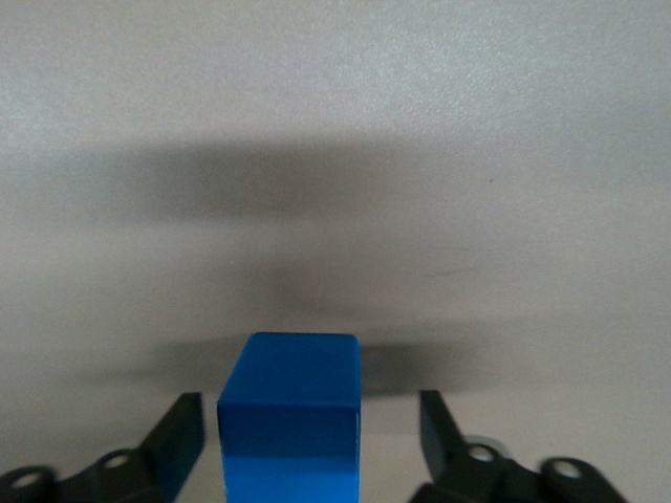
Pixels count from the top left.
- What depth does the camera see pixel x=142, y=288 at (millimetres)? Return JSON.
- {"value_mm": 175}
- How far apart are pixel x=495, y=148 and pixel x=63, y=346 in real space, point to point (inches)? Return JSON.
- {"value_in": 8.1}
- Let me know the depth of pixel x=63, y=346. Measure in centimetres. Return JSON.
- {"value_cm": 18.5}
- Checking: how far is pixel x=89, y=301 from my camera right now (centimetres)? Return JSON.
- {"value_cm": 17.7}
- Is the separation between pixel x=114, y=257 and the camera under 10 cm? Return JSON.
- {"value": false}
